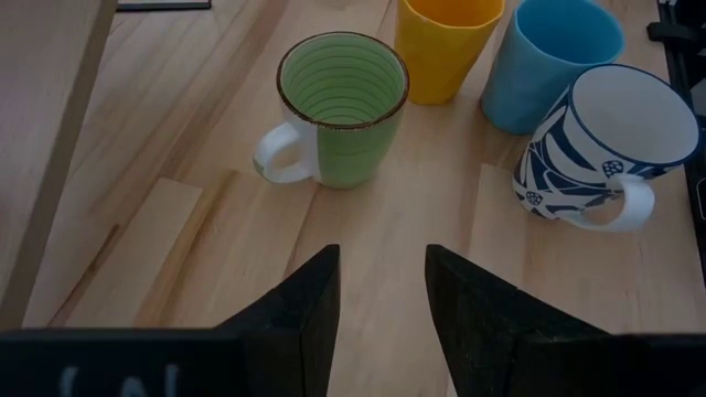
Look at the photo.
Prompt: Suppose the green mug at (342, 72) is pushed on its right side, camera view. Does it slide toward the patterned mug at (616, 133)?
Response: No.

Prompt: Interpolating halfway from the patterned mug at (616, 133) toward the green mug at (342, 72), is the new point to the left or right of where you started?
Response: Left.

